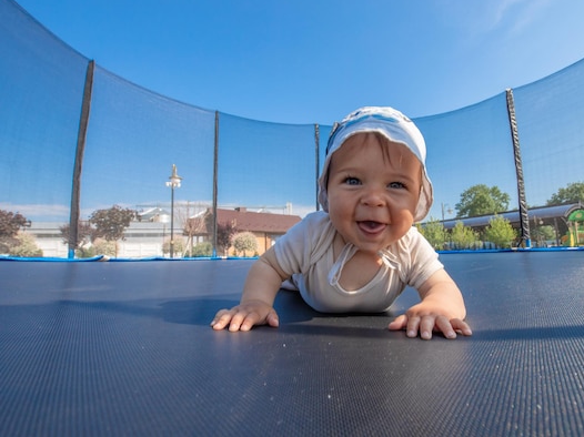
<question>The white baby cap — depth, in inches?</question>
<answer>The white baby cap appears at a camera distance of 22.8 inches.</answer>
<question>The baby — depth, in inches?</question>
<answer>The baby appears at a camera distance of 23.5 inches.</answer>
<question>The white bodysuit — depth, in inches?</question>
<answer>The white bodysuit appears at a camera distance of 24.7 inches.</answer>
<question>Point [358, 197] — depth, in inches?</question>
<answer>Point [358, 197] appears at a camera distance of 22.9 inches.</answer>
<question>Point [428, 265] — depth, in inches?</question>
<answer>Point [428, 265] appears at a camera distance of 25.2 inches.</answer>
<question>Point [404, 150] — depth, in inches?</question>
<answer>Point [404, 150] appears at a camera distance of 23.2 inches.</answer>
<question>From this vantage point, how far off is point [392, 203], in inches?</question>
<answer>Point [392, 203] lies at roughly 22.8 inches from the camera.</answer>
